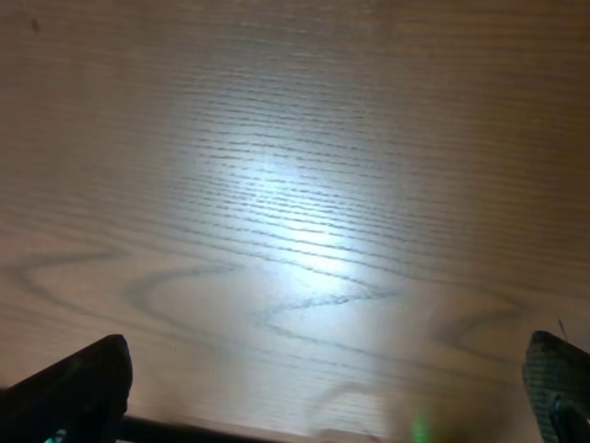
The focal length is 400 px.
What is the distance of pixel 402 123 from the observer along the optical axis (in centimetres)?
21.2

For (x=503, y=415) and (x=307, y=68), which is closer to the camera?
(x=307, y=68)

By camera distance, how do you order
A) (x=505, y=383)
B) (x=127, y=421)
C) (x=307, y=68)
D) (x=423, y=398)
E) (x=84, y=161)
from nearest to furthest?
(x=307, y=68)
(x=84, y=161)
(x=505, y=383)
(x=423, y=398)
(x=127, y=421)

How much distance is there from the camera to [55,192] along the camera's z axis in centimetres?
27.9

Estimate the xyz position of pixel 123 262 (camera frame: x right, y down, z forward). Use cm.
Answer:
(-12.4, 3.0, 30.0)

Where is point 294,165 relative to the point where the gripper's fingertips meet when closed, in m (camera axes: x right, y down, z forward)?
(-0.007, -0.067, 0.142)

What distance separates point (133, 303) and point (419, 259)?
22.0 cm

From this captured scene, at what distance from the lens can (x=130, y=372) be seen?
0.103 meters

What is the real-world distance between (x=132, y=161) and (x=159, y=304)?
0.384 feet

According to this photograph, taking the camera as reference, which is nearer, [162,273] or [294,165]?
[294,165]

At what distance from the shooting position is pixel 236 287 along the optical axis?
292 mm

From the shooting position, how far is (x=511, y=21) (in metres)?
0.179

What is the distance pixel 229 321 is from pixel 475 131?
0.718ft

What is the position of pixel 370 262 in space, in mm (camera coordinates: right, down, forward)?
(50, 27, 260)

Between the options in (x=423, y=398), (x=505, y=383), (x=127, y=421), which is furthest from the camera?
(x=127, y=421)

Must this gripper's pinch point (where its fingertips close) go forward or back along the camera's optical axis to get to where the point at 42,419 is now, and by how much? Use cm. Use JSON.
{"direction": "back", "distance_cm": 2.2}

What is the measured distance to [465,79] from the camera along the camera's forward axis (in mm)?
195

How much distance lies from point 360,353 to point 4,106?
0.945 feet

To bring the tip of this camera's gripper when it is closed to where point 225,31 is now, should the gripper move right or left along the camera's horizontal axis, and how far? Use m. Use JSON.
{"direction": "left", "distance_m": 0.042}

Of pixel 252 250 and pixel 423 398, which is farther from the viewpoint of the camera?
pixel 423 398

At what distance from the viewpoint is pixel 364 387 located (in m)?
0.321

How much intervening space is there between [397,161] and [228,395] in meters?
0.258

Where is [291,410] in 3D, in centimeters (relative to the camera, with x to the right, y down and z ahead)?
(-0.2, 16.7, 35.3)

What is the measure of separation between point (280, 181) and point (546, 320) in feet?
0.659

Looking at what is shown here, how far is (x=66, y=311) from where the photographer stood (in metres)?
0.339

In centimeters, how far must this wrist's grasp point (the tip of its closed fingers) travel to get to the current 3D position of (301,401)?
27.6

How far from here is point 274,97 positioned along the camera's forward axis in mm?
219
